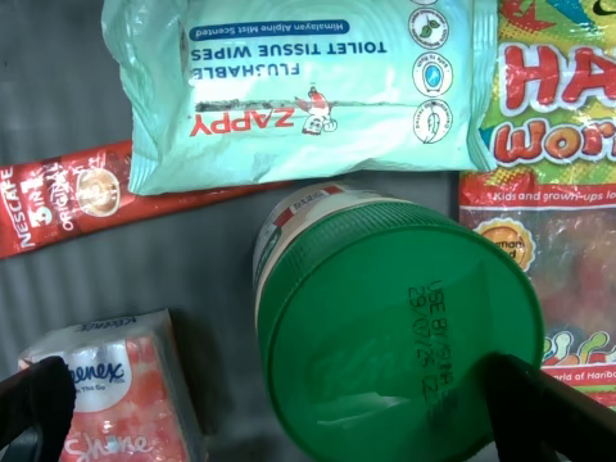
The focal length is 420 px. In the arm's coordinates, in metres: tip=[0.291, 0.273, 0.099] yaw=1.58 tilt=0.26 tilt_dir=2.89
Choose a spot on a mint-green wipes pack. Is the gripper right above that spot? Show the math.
Mint-green wipes pack: at (307, 89)
Spot straight below the gripper: (277, 379)
Offset right in the image ~ 0.013 m
Offset up in the image ~ 0.070 m
Image right, in the arm's axes = (cos(yaw), sin(yaw)) = (cos(1.58), sin(1.58)) = (-0.009, 1.000)
Image up, in the arm's axes = (-sin(yaw), cos(yaw)) = (-1.000, -0.009)
Move = offset right * image right + offset up * image up = 0.013 * (-0.009, 1.000) + 0.070 * (-1.000, -0.009) = (-0.070, 0.012) m
New position = tip + move = (0.291, 0.273) + (-0.070, 0.012) = (0.221, 0.285) m
Distance to move = sqrt((-0.070)**2 + 0.012**2) = 0.071 m
Lined up (within 0.02 m)? 0.071 >= 0.02, so no
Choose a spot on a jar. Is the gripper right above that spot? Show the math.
Jar: at (397, 335)
Spot straight below the gripper: (277, 379)
Offset right in the image ~ 0.025 m
Offset up in the image ~ 0.013 m
Image right, in the arm's axes = (cos(yaw), sin(yaw)) = (cos(1.58), sin(1.58)) = (-0.009, 1.000)
Image up, in the arm's axes = (-sin(yaw), cos(yaw)) = (-1.000, -0.009)
Move = offset right * image right + offset up * image up = 0.025 * (-0.009, 1.000) + 0.013 * (-1.000, -0.009) = (-0.013, 0.025) m
New position = tip + move = (0.291, 0.273) + (-0.013, 0.025) = (0.278, 0.298) m
Distance to move = sqrt((-0.013)**2 + 0.025**2) = 0.028 m
Lined up (within 0.02 m)? 0.028 >= 0.02, so no
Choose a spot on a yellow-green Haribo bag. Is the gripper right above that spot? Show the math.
Yellow-green Haribo bag: at (589, 153)
Spot straight below the gripper: (277, 379)
Offset right in the image ~ 0.114 m
Offset up in the image ~ 0.051 m
Image right, in the arm's axes = (cos(yaw), sin(yaw)) = (cos(1.58), sin(1.58)) = (-0.009, 1.000)
Image up, in the arm's axes = (-sin(yaw), cos(yaw)) = (-1.000, -0.009)
Move = offset right * image right + offset up * image up = 0.114 * (-0.009, 1.000) + 0.051 * (-1.000, -0.009) = (-0.052, 0.114) m
New position = tip + move = (0.291, 0.273) + (-0.052, 0.114) = (0.239, 0.387) m
Distance to move = sqrt((-0.052)**2 + 0.114**2) = 0.125 m
Lined up (within 0.02 m)? 0.125 >= 0.02, so no
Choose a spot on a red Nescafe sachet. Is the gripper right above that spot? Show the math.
Red Nescafe sachet: at (39, 204)
Spot straight below the gripper: (277, 379)
Offset right in the image ~ -0.087 m
Offset up in the image ~ 0.030 m
Image right, in the arm's axes = (cos(yaw), sin(yaw)) = (cos(1.58), sin(1.58)) = (-0.009, 1.000)
Image up, in the arm's axes = (-sin(yaw), cos(yaw)) = (-1.000, -0.009)
Move = offset right * image right + offset up * image up = -0.087 * (-0.009, 1.000) + 0.030 * (-1.000, -0.009) = (-0.029, -0.087) m
New position = tip + move = (0.291, 0.273) + (-0.029, -0.087) = (0.262, 0.186) m
Distance to move = sqrt((-0.029)**2 + (-0.087)**2) = 0.092 m
Lined up (within 0.02 m)? 0.092 >= 0.02, so no
